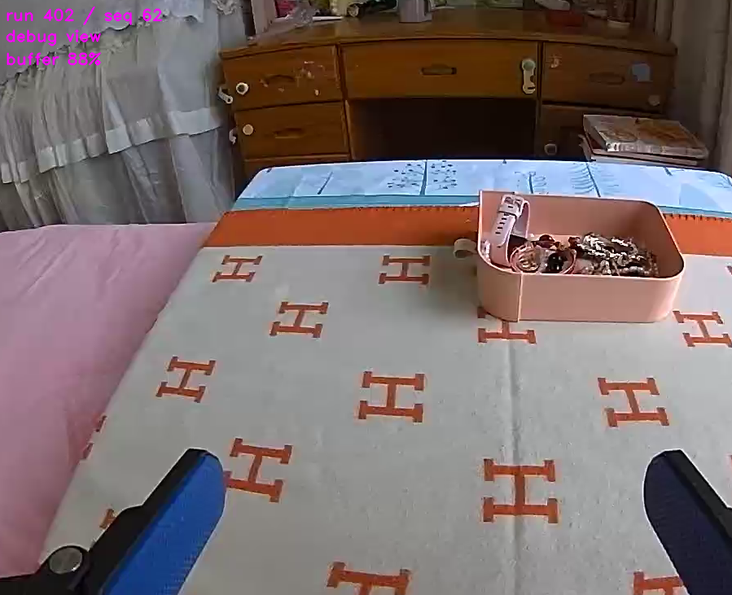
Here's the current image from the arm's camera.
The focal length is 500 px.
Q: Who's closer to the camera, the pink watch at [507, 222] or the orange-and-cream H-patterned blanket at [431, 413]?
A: The orange-and-cream H-patterned blanket.
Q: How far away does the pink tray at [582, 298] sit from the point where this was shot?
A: 364 mm.
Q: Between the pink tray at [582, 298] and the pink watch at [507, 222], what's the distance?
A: 94 mm.
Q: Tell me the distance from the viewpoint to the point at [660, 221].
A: 401 mm.
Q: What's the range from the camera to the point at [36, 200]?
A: 1491 mm.
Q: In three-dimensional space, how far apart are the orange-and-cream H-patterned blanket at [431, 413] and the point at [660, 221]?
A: 279 mm.
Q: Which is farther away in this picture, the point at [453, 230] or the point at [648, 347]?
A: The point at [453, 230].
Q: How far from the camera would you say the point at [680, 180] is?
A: 543 mm.
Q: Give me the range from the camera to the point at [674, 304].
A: 378 mm.
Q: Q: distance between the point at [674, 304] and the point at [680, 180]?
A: 267 mm.
